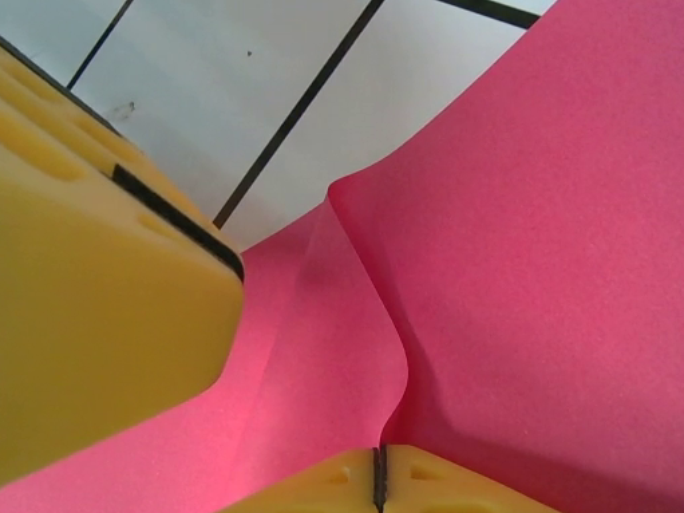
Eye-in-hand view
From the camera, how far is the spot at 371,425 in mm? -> 100
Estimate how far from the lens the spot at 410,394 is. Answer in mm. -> 99
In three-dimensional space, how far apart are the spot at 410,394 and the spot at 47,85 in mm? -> 79
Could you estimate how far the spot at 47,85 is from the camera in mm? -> 83
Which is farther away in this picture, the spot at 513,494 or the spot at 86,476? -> spot at 86,476
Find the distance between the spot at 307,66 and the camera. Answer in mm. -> 141
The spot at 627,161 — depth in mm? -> 94
